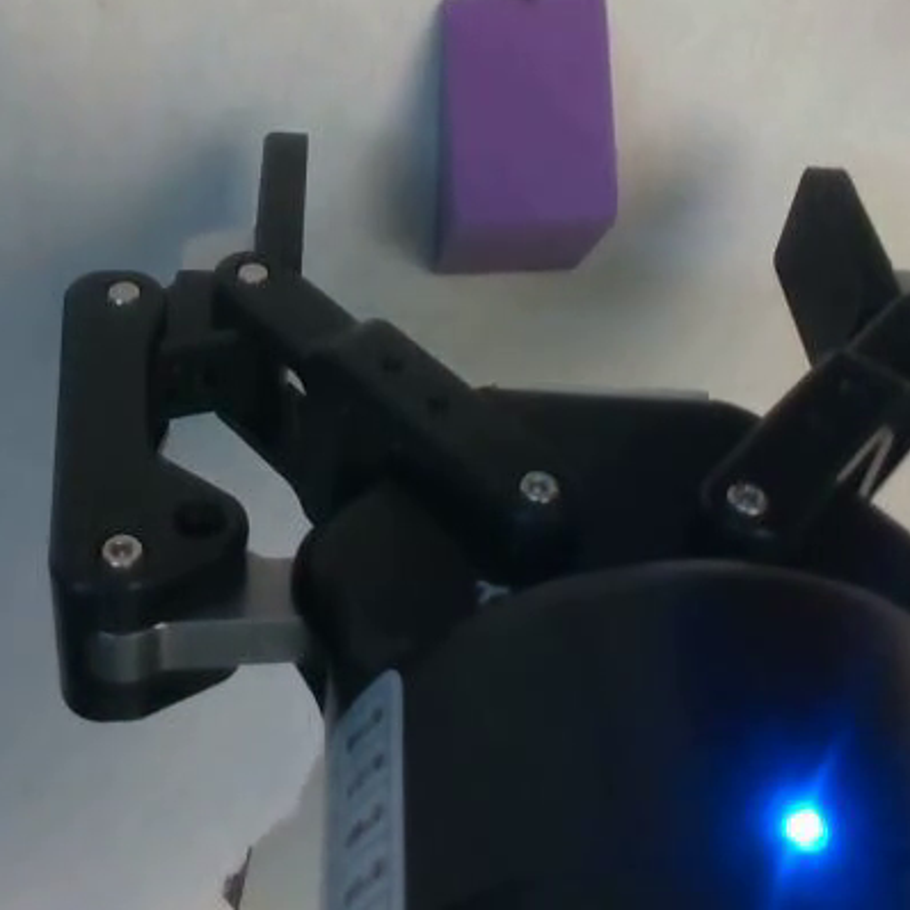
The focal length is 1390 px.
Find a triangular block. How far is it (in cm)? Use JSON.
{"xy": [522, 129], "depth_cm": 23.6}
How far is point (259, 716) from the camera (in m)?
0.353
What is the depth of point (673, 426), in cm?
14.9
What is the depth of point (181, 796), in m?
0.370
